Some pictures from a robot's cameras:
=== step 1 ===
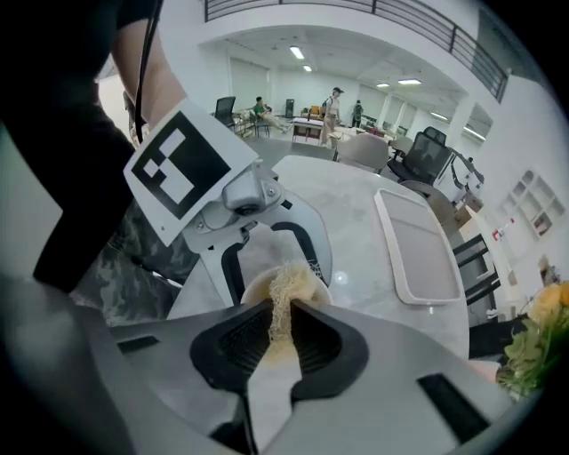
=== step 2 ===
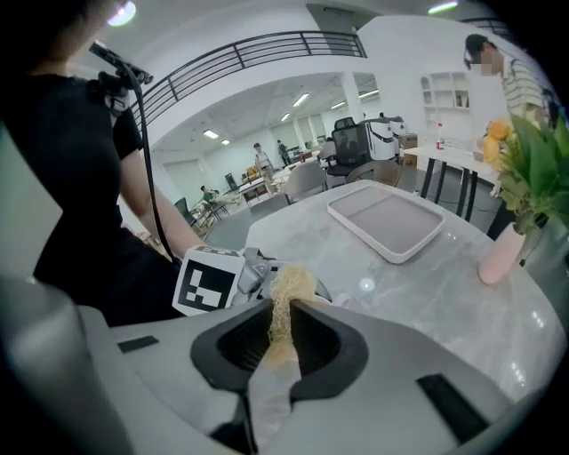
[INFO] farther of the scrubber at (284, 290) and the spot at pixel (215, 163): spot at pixel (215, 163)
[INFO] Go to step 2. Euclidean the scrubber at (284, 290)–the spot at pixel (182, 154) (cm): 542.5
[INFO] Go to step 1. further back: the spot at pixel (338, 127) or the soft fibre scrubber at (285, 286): spot at pixel (338, 127)
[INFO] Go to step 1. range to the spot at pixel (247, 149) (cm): 7.3
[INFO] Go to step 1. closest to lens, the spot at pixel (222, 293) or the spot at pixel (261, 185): spot at pixel (261, 185)
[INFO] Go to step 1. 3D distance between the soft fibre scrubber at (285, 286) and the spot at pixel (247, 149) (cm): 11.1
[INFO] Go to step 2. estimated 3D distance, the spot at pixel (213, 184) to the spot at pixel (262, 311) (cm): 568.4
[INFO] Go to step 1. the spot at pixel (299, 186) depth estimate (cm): 35.1
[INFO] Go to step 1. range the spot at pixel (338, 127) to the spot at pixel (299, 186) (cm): 159.4
